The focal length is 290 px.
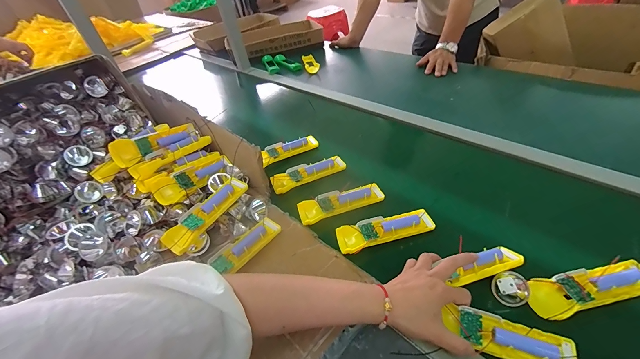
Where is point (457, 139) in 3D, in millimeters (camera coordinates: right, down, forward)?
(306, -89, 638)

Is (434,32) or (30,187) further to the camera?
(434,32)

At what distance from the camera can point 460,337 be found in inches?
12.78

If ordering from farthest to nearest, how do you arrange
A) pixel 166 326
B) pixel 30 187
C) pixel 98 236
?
1. pixel 30 187
2. pixel 98 236
3. pixel 166 326

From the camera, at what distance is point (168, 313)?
0.781 feet

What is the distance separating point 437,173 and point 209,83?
1177 millimetres

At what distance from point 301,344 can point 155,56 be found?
52.04 inches

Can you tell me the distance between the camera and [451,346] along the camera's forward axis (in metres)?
0.32

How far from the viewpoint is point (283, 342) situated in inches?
14.64

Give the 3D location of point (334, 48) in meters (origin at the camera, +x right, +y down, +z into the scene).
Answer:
(0.056, -0.519, 1.137)

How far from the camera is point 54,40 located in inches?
45.42

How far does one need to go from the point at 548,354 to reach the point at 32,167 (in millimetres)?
802

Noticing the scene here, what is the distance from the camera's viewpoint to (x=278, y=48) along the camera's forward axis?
1.09m

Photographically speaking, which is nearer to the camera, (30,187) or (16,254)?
(16,254)

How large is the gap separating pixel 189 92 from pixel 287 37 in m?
0.59

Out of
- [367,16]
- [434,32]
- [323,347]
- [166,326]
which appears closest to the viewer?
[166,326]

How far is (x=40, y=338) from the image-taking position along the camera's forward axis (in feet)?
0.54

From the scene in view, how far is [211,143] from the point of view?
58.3cm

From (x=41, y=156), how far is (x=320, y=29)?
94.8 centimetres

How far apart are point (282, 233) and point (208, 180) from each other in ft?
0.56

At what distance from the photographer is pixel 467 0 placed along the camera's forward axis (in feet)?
2.65

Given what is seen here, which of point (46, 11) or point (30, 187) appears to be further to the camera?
point (46, 11)

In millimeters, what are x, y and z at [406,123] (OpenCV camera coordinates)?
(216, -139, 717)
